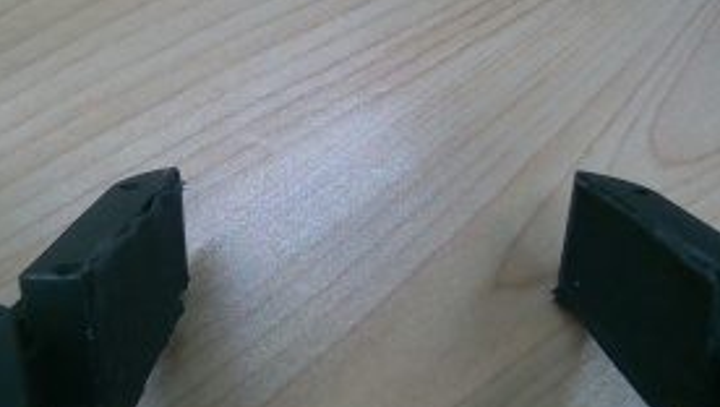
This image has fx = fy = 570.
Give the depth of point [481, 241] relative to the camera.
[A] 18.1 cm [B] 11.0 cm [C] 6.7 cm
[B]
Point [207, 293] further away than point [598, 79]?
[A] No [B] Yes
[A]
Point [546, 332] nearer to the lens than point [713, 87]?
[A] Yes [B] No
[A]
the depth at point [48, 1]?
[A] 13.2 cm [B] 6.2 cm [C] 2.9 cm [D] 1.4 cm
[A]
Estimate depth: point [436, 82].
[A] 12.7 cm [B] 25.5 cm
[A]
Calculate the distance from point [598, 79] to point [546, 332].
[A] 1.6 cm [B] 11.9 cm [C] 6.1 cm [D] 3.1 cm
[C]
